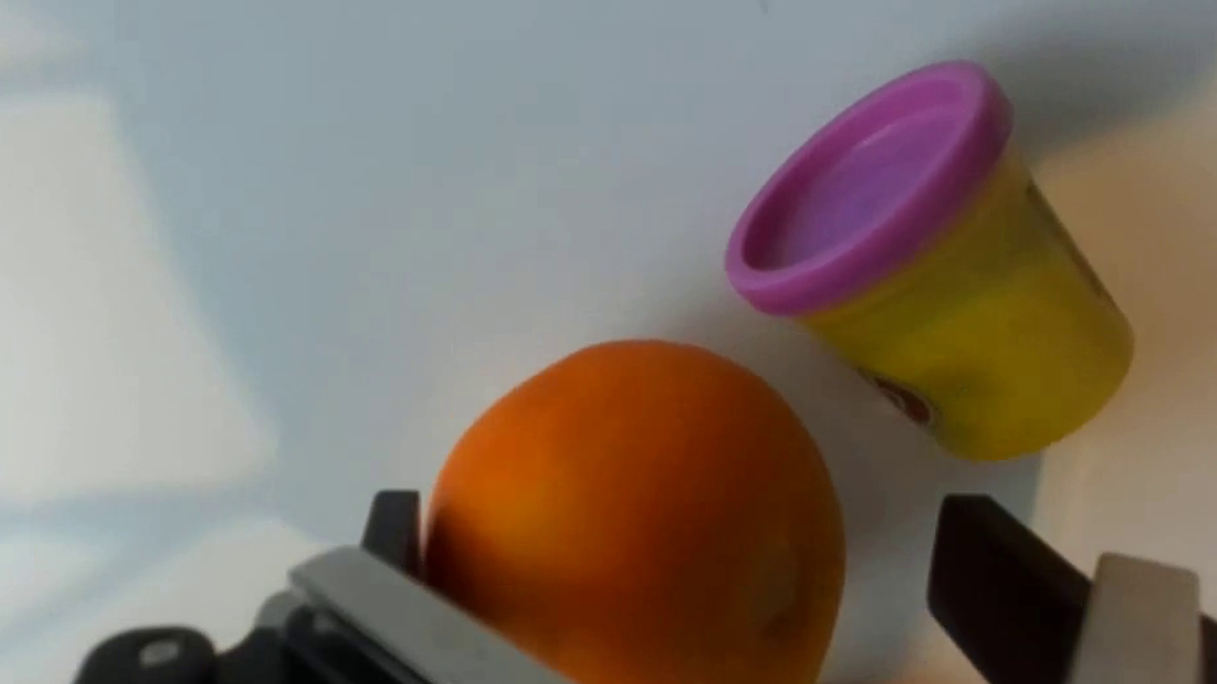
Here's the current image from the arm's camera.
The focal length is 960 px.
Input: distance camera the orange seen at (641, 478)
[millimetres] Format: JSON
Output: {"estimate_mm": 147}
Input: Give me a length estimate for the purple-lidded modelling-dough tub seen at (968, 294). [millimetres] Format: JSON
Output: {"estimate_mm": 67}
